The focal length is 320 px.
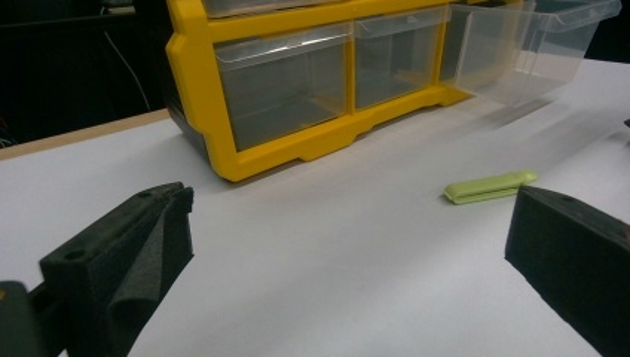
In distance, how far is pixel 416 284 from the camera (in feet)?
0.572

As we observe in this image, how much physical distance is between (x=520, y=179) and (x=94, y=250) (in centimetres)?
25.7

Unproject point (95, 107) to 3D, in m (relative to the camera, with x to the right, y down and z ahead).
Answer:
(-0.821, -0.266, 1.197)

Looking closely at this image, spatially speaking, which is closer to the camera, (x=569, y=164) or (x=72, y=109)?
(x=569, y=164)

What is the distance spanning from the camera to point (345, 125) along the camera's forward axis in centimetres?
29.6

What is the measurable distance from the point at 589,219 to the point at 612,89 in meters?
0.470

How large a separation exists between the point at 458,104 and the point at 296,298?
315 millimetres

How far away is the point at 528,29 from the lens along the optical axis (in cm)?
27.0

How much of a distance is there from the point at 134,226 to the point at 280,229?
15.1 cm

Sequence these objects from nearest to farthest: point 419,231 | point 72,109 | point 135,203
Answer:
point 135,203
point 419,231
point 72,109

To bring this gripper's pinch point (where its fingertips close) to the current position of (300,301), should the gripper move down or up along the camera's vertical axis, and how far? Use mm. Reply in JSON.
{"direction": "down", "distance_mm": 57}

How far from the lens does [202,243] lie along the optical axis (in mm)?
211

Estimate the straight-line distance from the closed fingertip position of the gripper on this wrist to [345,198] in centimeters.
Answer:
13.0

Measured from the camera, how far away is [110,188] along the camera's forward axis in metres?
0.273

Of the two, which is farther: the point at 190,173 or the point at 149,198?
the point at 190,173

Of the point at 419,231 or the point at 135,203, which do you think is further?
the point at 419,231

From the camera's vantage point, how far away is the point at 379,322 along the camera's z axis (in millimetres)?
157

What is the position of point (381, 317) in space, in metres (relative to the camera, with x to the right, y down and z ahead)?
(0.033, 0.069, 0.159)

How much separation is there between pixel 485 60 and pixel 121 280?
34.2 cm

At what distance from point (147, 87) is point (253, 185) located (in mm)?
1244

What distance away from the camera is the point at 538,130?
0.318 metres

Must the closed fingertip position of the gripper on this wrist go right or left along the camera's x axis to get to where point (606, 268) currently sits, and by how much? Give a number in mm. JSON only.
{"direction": "right", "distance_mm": 47}

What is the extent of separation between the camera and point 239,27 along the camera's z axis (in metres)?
0.208

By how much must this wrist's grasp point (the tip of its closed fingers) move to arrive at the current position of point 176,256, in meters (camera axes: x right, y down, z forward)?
(-0.047, 0.014, -0.026)

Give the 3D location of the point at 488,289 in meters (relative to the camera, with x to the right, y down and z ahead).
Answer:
(0.091, 0.058, 0.169)

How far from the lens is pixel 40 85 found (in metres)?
1.075

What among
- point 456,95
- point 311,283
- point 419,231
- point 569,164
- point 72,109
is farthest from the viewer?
point 72,109
